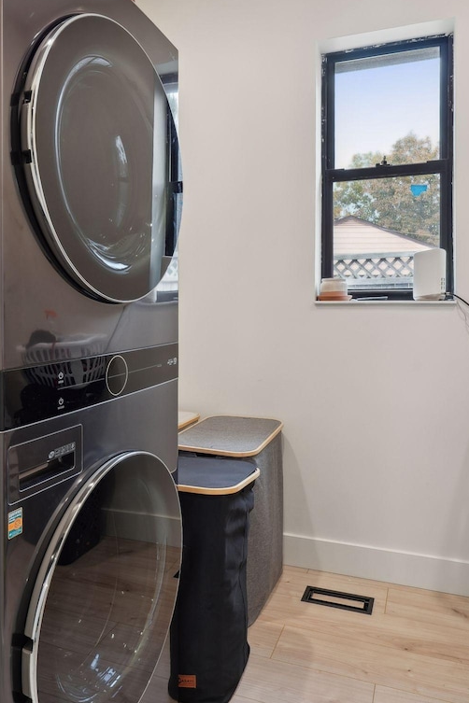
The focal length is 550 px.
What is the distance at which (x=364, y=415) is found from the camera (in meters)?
2.28

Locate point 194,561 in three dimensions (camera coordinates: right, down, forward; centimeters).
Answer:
(-11, 57, 152)

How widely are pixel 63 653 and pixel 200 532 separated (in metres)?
0.63

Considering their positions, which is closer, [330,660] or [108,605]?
[108,605]

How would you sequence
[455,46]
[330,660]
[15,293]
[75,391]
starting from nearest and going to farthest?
[15,293]
[75,391]
[330,660]
[455,46]

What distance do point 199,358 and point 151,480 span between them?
4.42 feet

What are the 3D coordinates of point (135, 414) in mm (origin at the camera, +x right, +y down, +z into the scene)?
(-207, 129, 1136)

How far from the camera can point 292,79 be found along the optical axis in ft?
7.51

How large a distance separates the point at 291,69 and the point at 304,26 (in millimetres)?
178

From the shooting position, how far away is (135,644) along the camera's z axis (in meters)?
1.18

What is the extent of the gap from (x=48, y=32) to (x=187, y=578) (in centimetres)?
133

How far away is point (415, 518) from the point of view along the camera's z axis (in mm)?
2230

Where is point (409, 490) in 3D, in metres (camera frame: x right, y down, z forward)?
(0.69, 0.55, 2.23)

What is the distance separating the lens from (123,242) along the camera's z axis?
1.05 m

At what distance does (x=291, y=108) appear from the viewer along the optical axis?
2298mm

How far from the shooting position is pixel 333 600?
83.7 inches

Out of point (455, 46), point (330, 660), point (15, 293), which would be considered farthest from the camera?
point (455, 46)

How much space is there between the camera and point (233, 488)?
1.53 m

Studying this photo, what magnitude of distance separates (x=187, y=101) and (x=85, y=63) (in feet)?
5.61

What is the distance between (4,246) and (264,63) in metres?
1.97

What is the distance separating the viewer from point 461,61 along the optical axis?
6.79ft
